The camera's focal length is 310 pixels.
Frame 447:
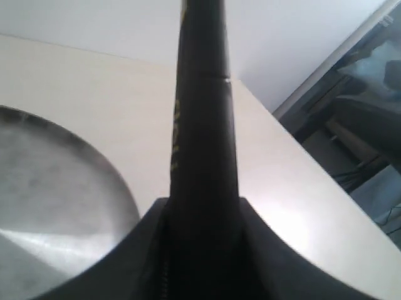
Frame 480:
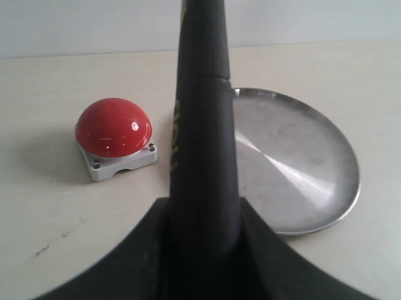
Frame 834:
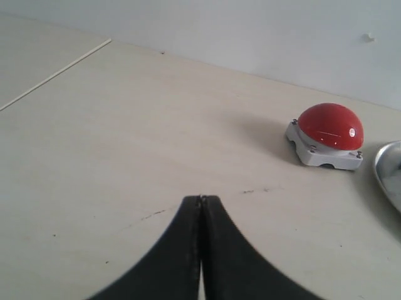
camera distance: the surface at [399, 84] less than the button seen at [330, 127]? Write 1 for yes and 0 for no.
0
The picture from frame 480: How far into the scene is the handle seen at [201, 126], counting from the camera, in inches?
3.9 inches
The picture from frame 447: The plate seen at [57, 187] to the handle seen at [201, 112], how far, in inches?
10.8 inches
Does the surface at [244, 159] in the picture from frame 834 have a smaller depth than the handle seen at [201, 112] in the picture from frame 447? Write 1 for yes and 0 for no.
0
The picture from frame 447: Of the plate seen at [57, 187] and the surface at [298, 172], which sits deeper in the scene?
the surface at [298, 172]
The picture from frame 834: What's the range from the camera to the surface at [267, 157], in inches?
17.6 inches
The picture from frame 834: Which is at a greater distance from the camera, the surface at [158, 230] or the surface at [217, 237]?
the surface at [158, 230]
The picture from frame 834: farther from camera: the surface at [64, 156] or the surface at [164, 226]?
the surface at [64, 156]
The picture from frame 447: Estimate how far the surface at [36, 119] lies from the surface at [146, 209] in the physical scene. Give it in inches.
6.5 inches
